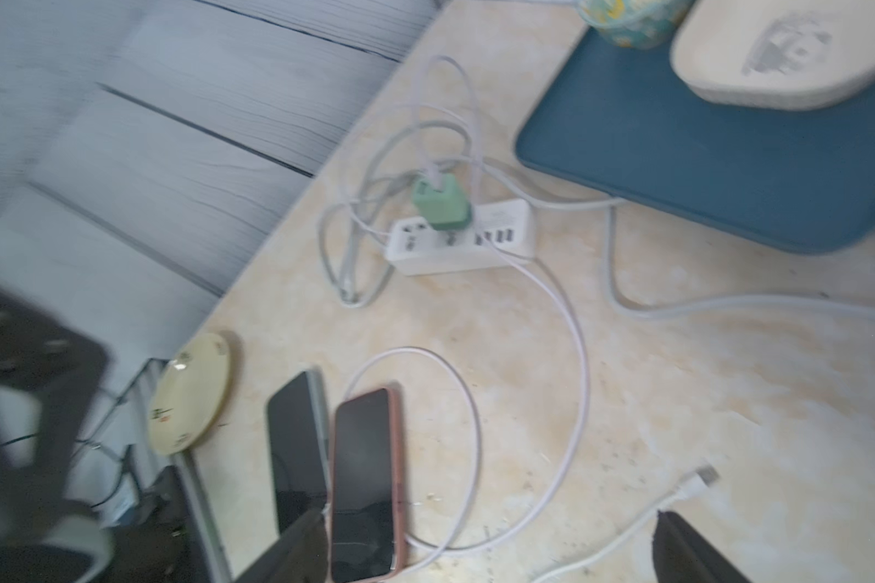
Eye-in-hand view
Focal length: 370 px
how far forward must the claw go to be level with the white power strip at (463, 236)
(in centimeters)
It's 28.0 centimeters.

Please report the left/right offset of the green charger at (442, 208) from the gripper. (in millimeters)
Around 48 millimeters to the left.

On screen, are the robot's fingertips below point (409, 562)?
No.

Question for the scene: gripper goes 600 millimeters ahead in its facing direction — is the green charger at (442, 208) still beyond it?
No.

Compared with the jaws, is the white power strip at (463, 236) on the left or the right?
The answer is left.

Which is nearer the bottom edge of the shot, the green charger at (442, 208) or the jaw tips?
The jaw tips are nearer the bottom of the shot than the green charger at (442, 208).

